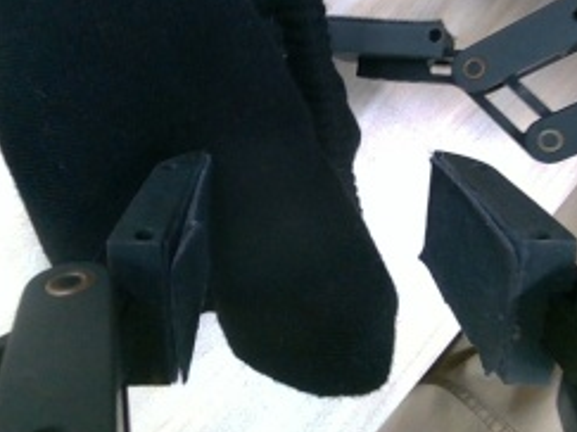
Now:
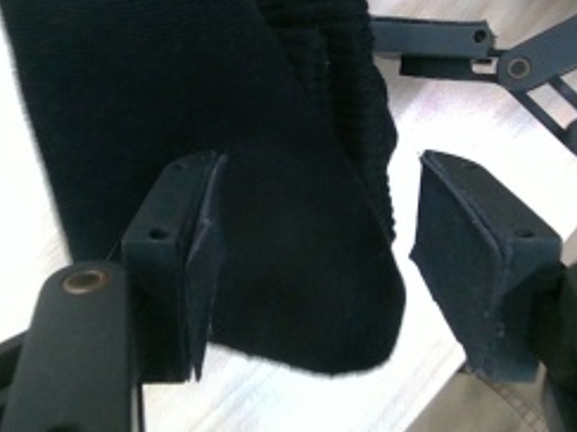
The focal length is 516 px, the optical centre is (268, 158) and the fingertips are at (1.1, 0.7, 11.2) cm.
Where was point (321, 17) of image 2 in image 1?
[275, 7]
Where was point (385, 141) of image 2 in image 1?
[350, 138]
